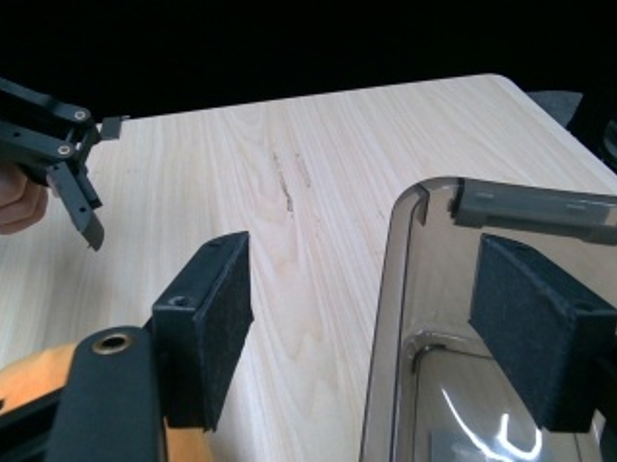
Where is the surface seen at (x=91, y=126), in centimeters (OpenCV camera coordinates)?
(-11.6, -5.6, 22.8)

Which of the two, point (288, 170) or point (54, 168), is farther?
point (288, 170)

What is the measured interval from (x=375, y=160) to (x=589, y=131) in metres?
1.36

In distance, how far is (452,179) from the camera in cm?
22.6

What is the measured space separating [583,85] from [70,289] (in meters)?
1.72

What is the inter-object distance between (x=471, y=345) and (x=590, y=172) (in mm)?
268

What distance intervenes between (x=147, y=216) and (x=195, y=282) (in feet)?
1.15

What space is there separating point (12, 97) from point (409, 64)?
1130 millimetres

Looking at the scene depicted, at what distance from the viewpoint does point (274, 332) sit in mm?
311

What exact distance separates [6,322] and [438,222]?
323 millimetres

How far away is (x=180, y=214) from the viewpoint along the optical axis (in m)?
0.40

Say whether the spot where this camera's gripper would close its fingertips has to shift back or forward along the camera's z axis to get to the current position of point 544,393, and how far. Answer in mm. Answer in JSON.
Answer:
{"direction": "back", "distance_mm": 41}

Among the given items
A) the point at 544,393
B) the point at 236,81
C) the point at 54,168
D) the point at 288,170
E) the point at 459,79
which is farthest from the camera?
the point at 236,81

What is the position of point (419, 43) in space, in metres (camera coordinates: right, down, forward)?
(0.307, -0.520, 1.144)

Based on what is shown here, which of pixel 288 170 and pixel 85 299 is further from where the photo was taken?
pixel 288 170

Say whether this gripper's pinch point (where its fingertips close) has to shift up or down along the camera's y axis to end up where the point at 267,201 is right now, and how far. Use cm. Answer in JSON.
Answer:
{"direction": "up", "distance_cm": 3.5}

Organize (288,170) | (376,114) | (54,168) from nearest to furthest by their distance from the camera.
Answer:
(54,168) → (288,170) → (376,114)

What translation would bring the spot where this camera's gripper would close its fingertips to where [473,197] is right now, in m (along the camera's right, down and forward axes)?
(0.078, -0.025, 0.115)

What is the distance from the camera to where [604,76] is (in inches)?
51.77

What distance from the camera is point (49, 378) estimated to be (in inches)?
7.22

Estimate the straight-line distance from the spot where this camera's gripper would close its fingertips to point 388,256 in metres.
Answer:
0.09

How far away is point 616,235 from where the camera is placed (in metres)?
0.22

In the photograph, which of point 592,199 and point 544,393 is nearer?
point 544,393

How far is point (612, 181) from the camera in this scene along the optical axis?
419mm

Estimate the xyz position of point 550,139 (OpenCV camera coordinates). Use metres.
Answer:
(0.278, -0.105, 0.470)

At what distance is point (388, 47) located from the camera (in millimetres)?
1121

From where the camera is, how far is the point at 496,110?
0.51 meters
